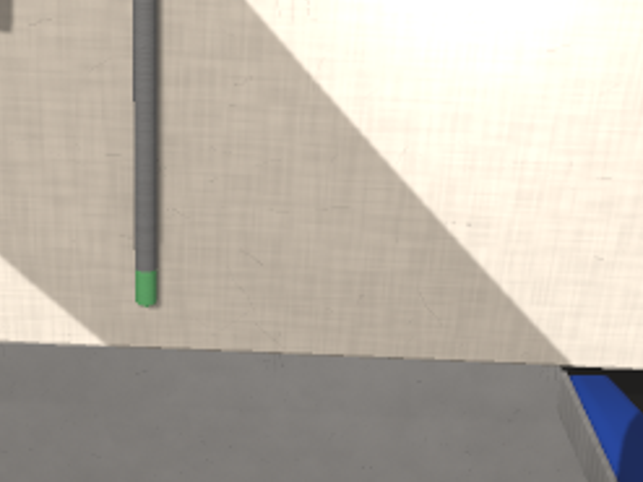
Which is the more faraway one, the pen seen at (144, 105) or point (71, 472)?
point (71, 472)
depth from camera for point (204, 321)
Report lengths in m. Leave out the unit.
0.429
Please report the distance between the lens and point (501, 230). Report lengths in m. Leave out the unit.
0.418
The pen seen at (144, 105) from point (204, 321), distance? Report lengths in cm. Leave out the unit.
8.8
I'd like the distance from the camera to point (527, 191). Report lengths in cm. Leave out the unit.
41.2
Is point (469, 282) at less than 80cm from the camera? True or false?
true
